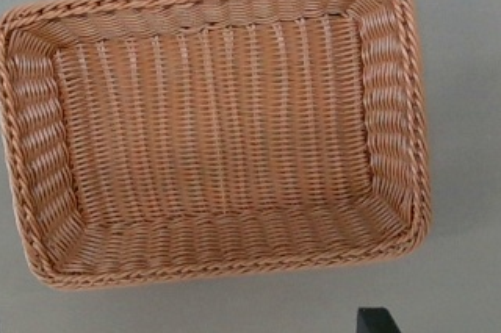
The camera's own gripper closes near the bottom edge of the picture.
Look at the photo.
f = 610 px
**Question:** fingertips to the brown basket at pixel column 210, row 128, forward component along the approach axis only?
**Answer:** Looks like 15.2 inches.

